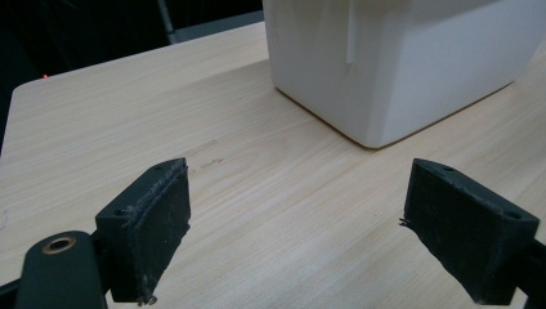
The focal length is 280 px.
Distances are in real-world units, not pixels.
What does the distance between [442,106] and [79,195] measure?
312 millimetres

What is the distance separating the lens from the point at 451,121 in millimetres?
258

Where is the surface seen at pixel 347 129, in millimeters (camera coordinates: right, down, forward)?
(65, -22, 247)

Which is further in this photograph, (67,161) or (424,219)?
(67,161)

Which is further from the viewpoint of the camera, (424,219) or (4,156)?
(4,156)

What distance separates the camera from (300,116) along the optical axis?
11.16 inches

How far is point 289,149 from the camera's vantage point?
9.70 inches

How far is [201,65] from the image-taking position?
401mm

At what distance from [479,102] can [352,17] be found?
177 millimetres

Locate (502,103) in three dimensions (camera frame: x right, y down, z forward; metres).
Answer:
(0.224, -0.050, 0.271)

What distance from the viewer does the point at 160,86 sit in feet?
1.182

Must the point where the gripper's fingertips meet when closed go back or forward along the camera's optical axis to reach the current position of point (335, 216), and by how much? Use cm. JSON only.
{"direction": "forward", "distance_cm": 7.7}

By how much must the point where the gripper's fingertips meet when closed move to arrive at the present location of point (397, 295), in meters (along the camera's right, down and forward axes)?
(0.057, 0.068, 0.036)

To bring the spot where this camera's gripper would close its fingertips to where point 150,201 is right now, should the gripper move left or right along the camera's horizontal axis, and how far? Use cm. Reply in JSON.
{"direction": "left", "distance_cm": 4.2}

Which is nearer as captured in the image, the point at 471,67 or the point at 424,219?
the point at 424,219

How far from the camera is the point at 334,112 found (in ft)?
0.829

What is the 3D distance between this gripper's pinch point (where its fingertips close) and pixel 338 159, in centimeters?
12.7

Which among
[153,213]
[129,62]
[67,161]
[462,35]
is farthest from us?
[129,62]

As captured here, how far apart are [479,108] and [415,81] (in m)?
0.119

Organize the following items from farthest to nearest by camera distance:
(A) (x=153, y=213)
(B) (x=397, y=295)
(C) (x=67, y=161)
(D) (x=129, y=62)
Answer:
(D) (x=129, y=62), (C) (x=67, y=161), (B) (x=397, y=295), (A) (x=153, y=213)

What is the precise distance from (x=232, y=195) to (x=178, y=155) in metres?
0.075

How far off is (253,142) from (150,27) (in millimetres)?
1191

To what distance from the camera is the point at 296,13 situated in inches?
9.42

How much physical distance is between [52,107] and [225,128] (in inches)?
9.24

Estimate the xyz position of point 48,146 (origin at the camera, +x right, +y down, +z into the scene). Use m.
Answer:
(-0.227, -0.009, 0.279)

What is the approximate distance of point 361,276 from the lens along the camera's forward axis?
0.159 m

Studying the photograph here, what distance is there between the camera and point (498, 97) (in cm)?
28.0
